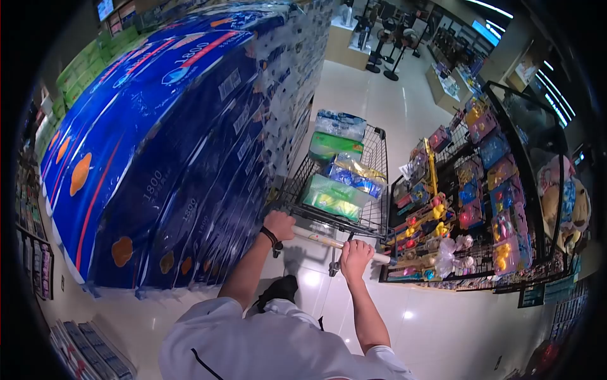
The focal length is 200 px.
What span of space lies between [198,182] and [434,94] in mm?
3665

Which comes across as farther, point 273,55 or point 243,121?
point 273,55

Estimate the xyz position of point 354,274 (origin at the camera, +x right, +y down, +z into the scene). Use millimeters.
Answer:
(141, 240, 579)

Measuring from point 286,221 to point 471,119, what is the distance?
1100 millimetres

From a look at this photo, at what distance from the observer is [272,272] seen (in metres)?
1.422

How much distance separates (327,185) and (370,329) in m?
0.493

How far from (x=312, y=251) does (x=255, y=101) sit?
1299 millimetres

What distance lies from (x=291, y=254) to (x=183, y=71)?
1.439 metres

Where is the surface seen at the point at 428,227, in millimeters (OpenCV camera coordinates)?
(728, 181, 1040)

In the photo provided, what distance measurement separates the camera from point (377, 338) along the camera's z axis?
405 millimetres

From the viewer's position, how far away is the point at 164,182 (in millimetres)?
215

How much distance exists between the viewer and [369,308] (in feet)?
1.625

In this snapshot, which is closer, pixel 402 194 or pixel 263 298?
pixel 263 298

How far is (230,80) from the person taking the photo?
279 mm

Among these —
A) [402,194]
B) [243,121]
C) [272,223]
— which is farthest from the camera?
[402,194]

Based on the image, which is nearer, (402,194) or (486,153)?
(486,153)

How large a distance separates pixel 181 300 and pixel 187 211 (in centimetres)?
25.6

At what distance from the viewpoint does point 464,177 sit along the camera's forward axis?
31.04 inches

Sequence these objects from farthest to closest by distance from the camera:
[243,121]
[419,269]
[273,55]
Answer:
[419,269], [273,55], [243,121]

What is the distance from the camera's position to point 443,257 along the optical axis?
0.706 meters

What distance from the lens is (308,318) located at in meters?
0.582

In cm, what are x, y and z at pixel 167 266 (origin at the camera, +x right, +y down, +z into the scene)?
(-23.7, 11.2, 24.4)

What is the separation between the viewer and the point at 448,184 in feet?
3.945
